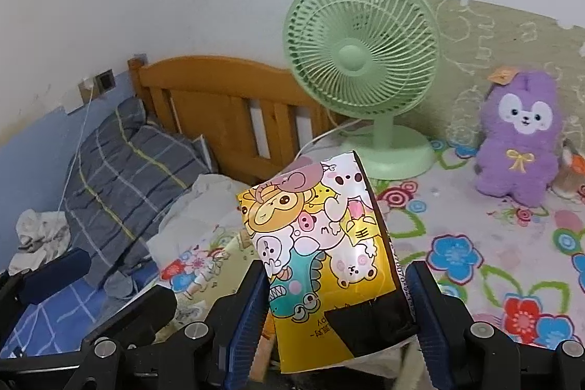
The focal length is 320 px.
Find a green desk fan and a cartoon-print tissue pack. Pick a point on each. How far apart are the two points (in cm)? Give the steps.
Green desk fan: pixel (361, 66), depth: about 37.7 cm
Cartoon-print tissue pack: pixel (319, 247), depth: about 10.5 cm
Difference across the image: about 17.4 cm
Depth difference = 37.7 - 10.5 = 27.2 cm
Distance = sqrt(difference across the image^2 + depth difference^2) = sqrt(17.4^2 + 27.2^2) = 32.3 cm
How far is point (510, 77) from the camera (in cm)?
44.8
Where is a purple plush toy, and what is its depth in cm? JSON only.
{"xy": [520, 139], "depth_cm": 42.4}
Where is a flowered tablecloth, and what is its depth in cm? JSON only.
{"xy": [522, 274], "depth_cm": 34.9}
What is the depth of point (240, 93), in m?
0.806
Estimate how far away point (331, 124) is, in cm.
69.9
